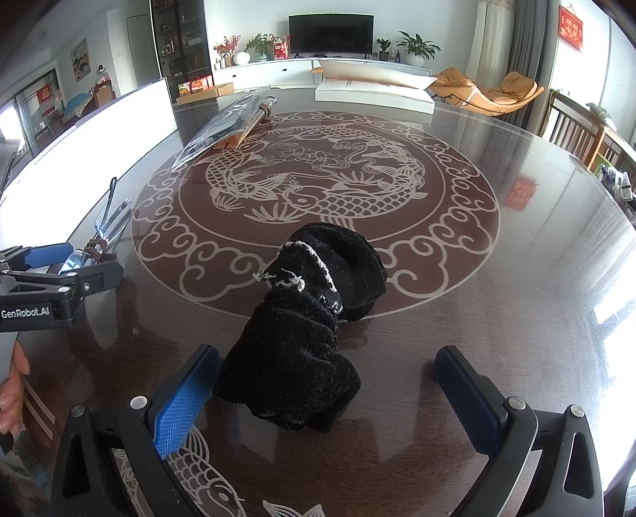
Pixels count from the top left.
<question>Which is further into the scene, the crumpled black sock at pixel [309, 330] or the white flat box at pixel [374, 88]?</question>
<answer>white flat box</answer>
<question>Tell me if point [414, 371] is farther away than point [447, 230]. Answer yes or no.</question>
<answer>no</answer>
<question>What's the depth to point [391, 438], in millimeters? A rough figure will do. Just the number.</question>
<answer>78</answer>
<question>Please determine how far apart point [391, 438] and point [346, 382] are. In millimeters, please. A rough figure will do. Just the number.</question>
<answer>35</answer>
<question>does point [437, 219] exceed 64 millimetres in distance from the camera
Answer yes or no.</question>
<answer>yes</answer>
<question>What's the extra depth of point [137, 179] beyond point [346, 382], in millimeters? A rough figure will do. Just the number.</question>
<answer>150</answer>
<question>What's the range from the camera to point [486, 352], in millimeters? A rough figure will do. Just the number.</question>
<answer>97</answer>
